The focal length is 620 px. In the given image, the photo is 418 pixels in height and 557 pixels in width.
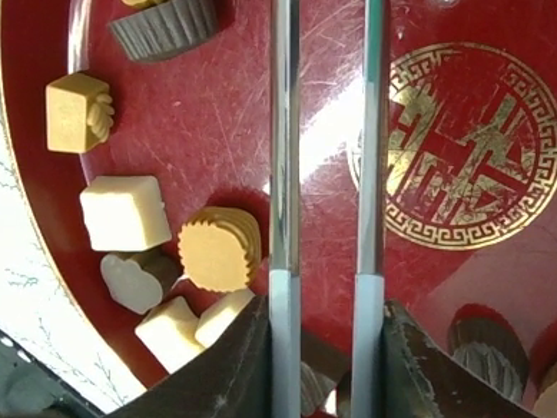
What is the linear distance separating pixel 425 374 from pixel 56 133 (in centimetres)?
16.9

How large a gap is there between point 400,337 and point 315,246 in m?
0.119

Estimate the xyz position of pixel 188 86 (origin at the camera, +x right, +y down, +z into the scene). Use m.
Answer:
(-0.031, -0.042, 0.219)

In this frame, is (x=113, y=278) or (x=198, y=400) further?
(x=113, y=278)

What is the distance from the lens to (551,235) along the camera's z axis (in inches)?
7.88

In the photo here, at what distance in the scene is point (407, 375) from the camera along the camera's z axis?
9.2cm

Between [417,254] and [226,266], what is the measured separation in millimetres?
68

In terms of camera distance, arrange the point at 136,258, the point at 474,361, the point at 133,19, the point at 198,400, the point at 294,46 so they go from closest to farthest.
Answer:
the point at 198,400 < the point at 294,46 < the point at 133,19 < the point at 474,361 < the point at 136,258

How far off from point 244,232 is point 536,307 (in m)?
0.107

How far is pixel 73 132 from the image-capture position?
0.718 ft

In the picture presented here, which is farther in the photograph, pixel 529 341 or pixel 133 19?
pixel 529 341

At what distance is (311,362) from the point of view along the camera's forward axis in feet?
0.770

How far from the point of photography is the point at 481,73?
18.8 centimetres

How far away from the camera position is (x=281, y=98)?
0.421 feet

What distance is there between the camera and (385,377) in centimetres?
10.8

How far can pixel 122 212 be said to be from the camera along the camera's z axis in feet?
0.755

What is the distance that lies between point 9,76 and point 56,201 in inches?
1.85

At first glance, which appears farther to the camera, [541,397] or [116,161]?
[116,161]

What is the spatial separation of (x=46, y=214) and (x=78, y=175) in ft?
0.061

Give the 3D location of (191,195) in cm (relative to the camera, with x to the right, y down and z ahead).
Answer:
(-3.2, -0.5, 23.6)

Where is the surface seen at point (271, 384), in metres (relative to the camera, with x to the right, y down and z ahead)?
(-0.001, 0.032, 0.111)

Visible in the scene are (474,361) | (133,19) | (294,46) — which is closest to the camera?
(294,46)

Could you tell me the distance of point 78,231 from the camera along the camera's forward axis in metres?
0.242
